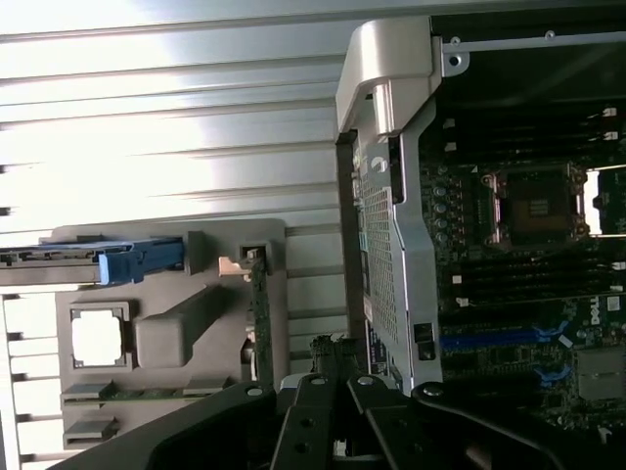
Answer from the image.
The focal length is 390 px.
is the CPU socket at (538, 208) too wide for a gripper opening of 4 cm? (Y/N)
Y
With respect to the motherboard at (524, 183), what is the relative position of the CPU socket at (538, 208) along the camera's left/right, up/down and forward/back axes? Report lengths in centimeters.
1.3 cm to the right / 2.2 cm down / 0.1 cm forward
